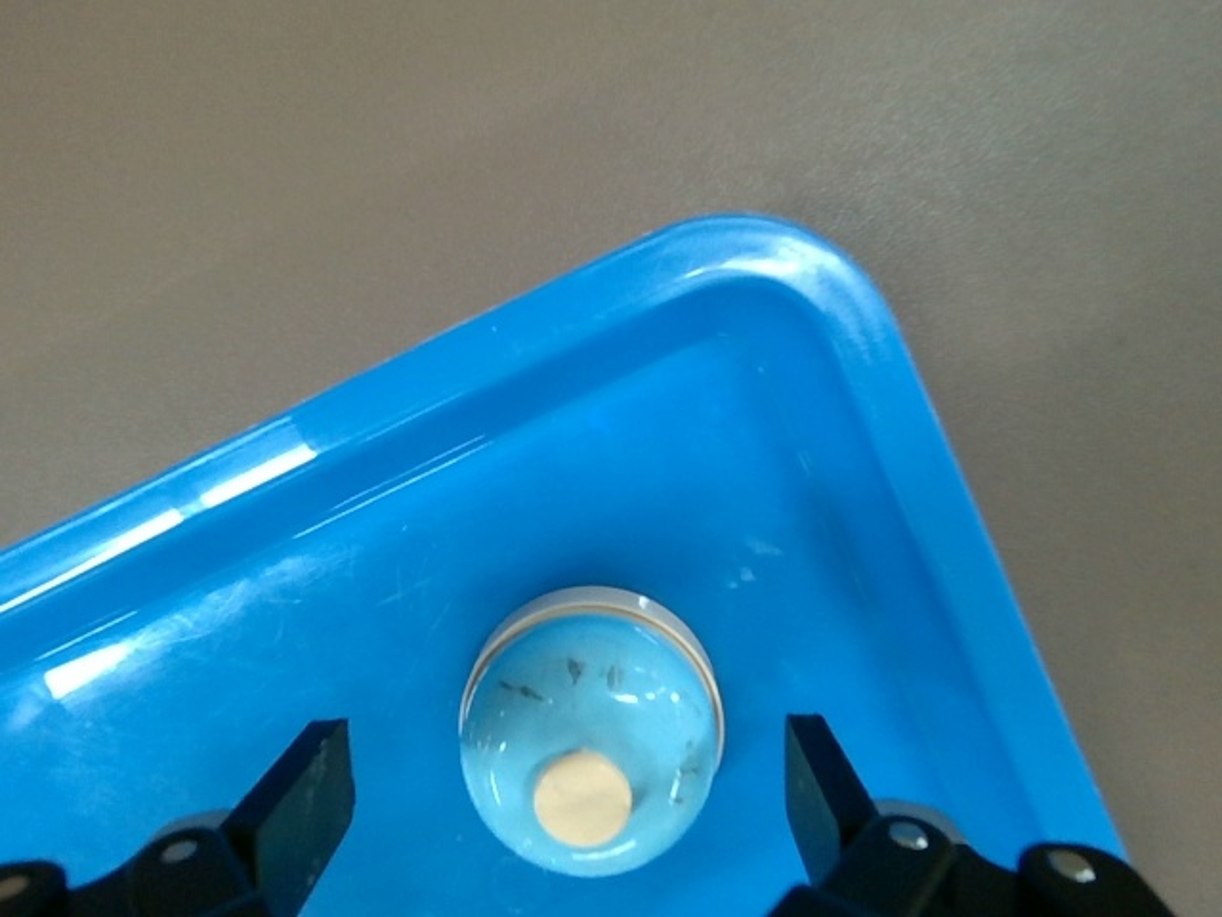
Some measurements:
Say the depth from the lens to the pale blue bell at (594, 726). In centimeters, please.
About 15 centimeters
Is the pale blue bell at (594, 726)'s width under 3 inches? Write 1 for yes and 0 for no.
1
